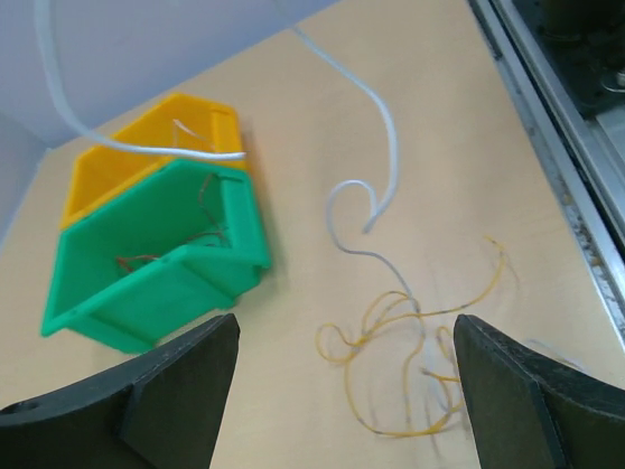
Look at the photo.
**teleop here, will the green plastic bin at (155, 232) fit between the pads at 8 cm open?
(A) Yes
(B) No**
B

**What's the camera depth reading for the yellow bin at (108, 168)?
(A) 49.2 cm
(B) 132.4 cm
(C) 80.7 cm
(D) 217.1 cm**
A

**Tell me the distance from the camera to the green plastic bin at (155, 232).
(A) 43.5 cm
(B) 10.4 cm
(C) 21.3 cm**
A

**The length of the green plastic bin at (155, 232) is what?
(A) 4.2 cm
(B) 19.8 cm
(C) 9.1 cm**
B

